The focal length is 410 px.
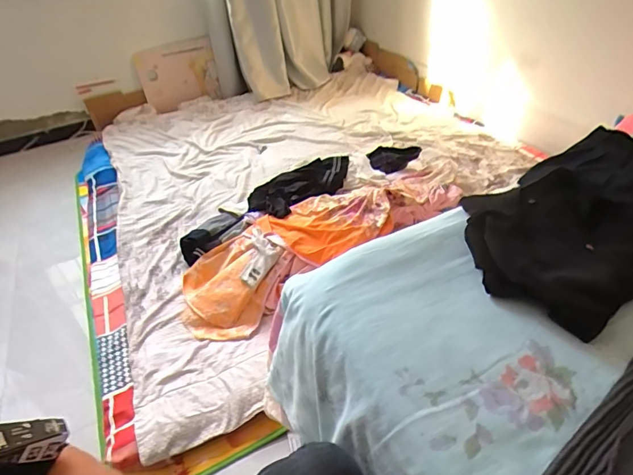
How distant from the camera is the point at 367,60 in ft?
7.898

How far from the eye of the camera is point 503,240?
0.644 m

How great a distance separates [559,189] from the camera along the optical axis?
722 millimetres

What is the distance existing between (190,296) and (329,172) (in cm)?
62.6

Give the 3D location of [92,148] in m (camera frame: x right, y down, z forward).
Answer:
(-1.169, -0.465, 2.156)

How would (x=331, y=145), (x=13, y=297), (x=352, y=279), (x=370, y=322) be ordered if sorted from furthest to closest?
(x=331, y=145), (x=13, y=297), (x=352, y=279), (x=370, y=322)

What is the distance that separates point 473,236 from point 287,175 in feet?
2.809

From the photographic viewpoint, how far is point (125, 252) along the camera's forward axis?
148.2cm

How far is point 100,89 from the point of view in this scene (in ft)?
7.379

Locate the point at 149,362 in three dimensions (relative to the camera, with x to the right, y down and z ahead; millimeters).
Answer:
(-442, 332, 1093)

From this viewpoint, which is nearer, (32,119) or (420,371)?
(420,371)

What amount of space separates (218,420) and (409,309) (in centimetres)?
61.1

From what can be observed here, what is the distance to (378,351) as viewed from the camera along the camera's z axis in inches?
21.78

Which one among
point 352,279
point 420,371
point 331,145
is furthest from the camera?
point 331,145

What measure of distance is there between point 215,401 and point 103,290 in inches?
25.98

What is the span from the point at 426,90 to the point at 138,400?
1996 mm

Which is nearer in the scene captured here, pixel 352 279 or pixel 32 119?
pixel 352 279

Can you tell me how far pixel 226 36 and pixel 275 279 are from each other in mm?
1860

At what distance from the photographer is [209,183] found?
1.789m

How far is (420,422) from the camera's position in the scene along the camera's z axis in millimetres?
481

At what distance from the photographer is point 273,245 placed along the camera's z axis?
1219mm

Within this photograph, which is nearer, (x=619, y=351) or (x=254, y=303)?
(x=619, y=351)

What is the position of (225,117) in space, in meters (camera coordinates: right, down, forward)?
(-0.499, -0.661, 2.271)
